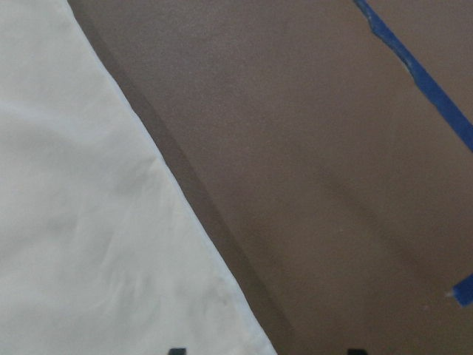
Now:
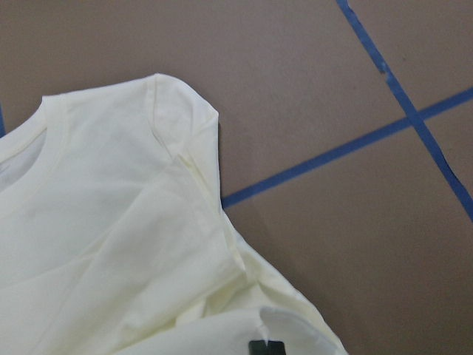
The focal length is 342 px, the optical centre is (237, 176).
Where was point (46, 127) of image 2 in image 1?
out of view
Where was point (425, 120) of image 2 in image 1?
out of view
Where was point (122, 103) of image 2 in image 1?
out of view
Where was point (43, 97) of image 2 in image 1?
out of view
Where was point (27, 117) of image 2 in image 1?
out of view
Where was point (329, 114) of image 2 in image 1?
out of view
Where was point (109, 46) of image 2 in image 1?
out of view
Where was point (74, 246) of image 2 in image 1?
out of view
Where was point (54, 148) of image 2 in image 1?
out of view
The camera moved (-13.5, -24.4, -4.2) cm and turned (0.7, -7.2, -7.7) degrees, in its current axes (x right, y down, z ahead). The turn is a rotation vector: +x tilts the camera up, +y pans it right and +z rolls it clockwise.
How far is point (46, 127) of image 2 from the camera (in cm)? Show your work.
Match in image 1: out of view, so can't triangulate
Depth by eye: about 37.4 cm
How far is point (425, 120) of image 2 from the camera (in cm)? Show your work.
Match in image 1: out of view, so can't triangulate
Depth by eye: about 31.2 cm
